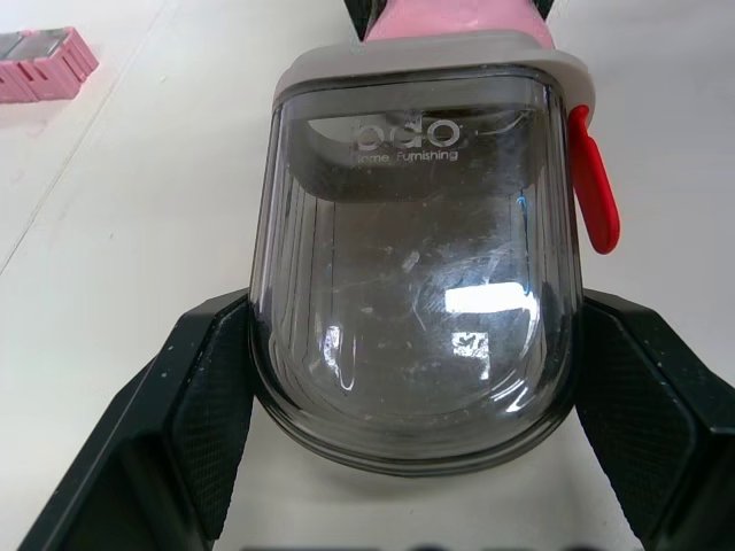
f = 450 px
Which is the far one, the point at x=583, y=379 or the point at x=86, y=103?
point at x=86, y=103
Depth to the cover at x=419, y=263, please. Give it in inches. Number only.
3.4
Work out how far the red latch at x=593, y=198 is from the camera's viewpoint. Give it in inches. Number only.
3.9
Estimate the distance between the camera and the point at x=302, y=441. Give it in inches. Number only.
3.3
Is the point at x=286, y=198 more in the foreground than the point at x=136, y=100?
yep
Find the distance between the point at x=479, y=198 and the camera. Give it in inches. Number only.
3.5
